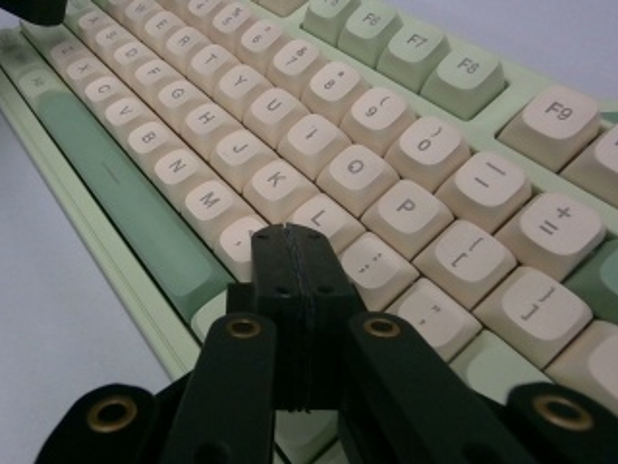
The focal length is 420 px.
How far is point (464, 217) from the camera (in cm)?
11.2
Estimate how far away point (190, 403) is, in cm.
5.0
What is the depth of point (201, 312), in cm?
11.2
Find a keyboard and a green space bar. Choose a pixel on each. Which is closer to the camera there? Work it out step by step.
Keyboard: pixel (217, 118), depth ≈ 14.5 cm
Green space bar: pixel (190, 275), depth ≈ 11.9 cm
Depths: 11.9 < 14.5
Answer: green space bar
